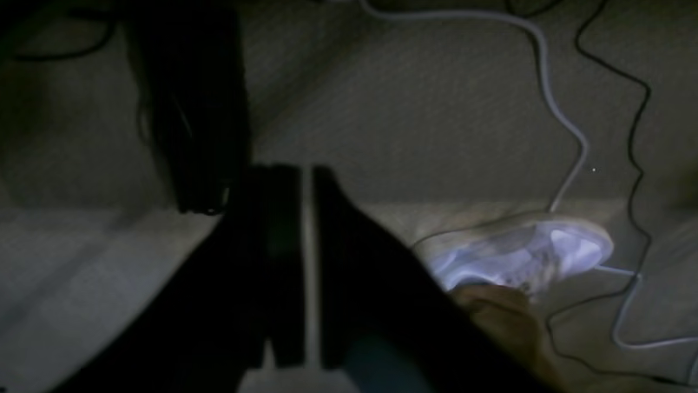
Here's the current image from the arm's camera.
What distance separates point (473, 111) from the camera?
The camera is 70.5 centimetres from point (473, 111).
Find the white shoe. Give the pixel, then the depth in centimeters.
(530, 252), 78.0 centimetres
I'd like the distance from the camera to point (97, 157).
Somewhere near 68.7 centimetres.
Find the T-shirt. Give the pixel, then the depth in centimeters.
I can't spot any T-shirt.
